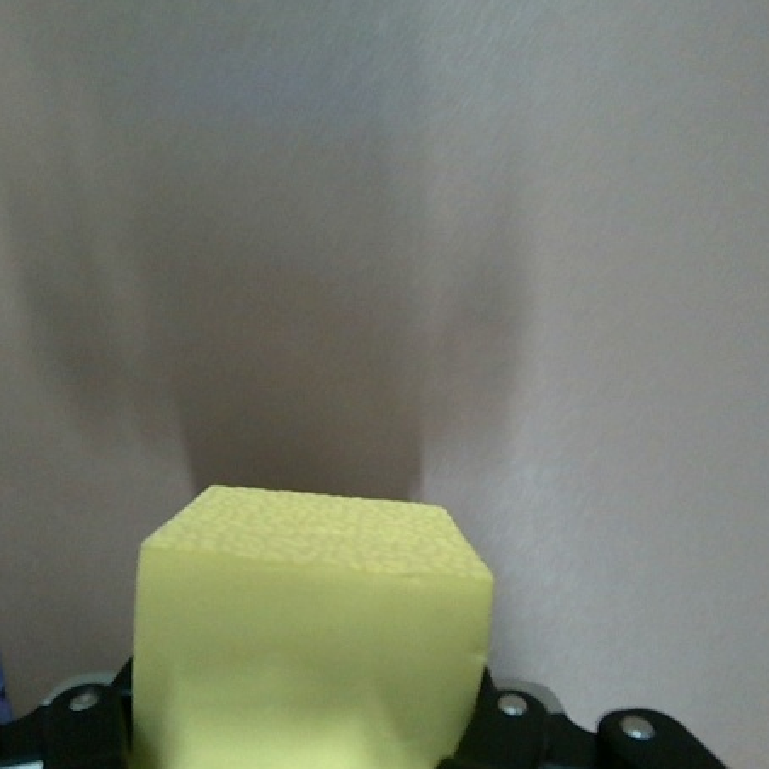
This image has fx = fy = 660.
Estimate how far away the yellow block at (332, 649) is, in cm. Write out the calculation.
True size ≈ 5.9 cm
Endpoints: (135, 649), (485, 649)
Apparent size = 485 - 135 = 350 px
Depth = focal length * true size / apparent size = 660 * 5.9 / 350 = 11.1 cm
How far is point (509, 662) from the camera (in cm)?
21.5
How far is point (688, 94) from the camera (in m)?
0.172
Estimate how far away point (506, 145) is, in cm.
17.8
